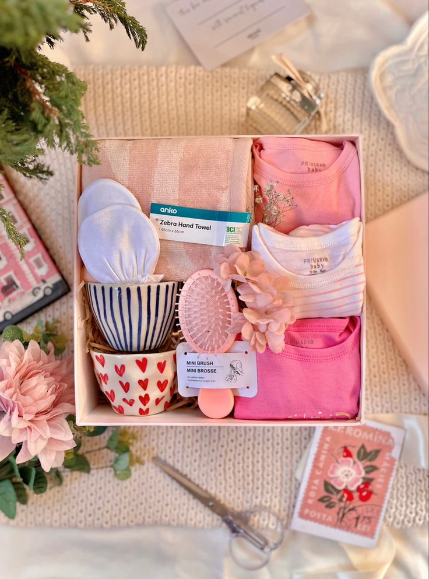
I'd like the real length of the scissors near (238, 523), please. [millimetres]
approx. 149 millimetres
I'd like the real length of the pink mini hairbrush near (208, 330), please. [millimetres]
approx. 127 millimetres
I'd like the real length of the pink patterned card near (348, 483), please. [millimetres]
approx. 125 millimetres
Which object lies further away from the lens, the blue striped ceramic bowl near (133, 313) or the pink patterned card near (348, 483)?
the pink patterned card
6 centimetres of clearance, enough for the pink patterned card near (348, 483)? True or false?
false
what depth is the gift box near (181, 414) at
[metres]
approx. 0.644 metres
